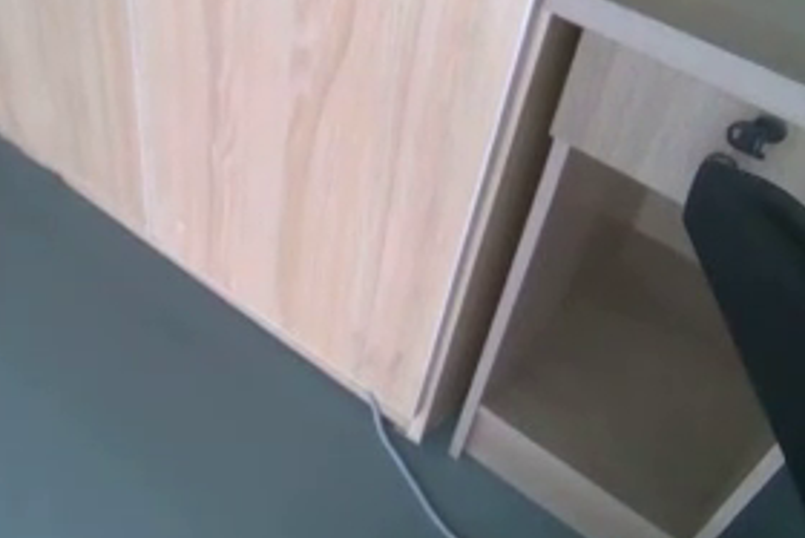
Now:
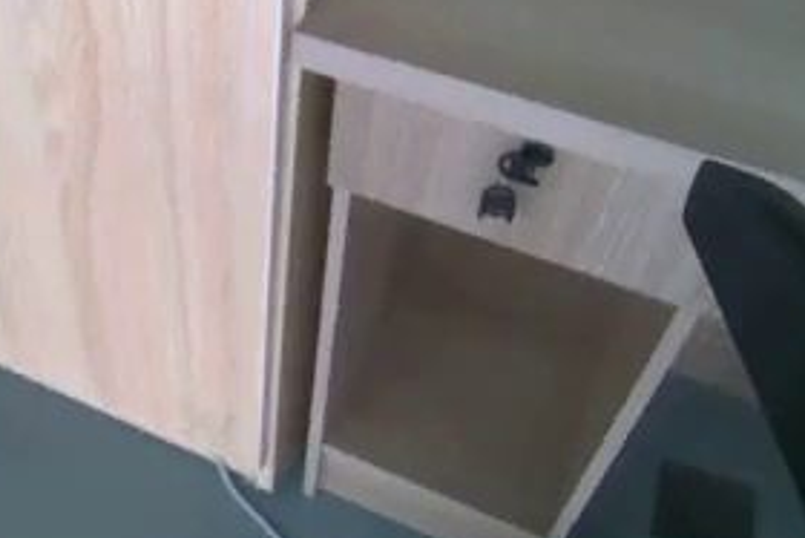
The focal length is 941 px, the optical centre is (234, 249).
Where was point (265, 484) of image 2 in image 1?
[415, 435]
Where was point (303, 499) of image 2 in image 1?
[447, 458]
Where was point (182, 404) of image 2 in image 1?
[355, 336]
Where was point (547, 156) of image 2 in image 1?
[780, 131]
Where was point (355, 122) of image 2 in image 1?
[592, 73]
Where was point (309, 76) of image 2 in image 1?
[557, 21]
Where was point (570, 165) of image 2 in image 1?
[802, 143]
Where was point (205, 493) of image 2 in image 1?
[355, 433]
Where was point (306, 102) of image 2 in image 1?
[549, 47]
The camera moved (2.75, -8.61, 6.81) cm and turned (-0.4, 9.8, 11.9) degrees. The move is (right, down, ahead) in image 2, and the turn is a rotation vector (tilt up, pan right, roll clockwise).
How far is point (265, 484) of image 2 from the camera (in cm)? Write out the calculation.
Match in image 1: (415, 435)
Lens distortion: small
Corrected for the turn = (415, 435) rotated by (0.4, -9.8, -11.9) degrees = (286, 400)
Shift in y = 400 - 484 = -84 px
Pixels from centre = 400 - 249 = 151 px
Depth = (focal length · move down - pixels from centre · move ahead) / shift = (941 · (-8.61) - 151 · 6.81) / (-84) = (-8102.01 - 1028.31) / (-84) = -9130.32 / (-84) = 108.7 cm
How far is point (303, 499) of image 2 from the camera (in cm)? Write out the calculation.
Match in image 1: (447, 458)
Lens distortion: small
Corrected for the turn = (447, 458) rotated by (0.4, -9.8, -11.9) degrees = (320, 415)
Shift in y = 415 - 499 = -84 px
Pixels from centre = 415 - 249 = 166 px
Depth = (focal length · move down - pixels from centre · move ahead) / shift = (941 · (-8.61) - 166 · 6.81) / (-84) = (-8102.01 - 1130.46) / (-84) = -9232.47 / (-84) = 109.9 cm
